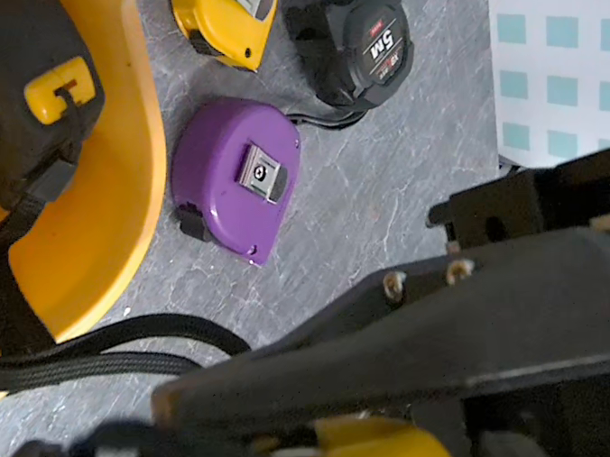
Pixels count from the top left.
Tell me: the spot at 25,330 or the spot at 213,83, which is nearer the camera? The spot at 25,330.
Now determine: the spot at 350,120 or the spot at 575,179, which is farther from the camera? The spot at 350,120.
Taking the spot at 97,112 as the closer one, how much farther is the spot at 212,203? Approximately 10.3cm.
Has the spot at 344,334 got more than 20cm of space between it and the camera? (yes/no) No.
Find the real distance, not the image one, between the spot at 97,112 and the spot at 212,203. Approximately 10.8cm.
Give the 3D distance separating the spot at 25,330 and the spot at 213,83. Approximately 15.9cm.
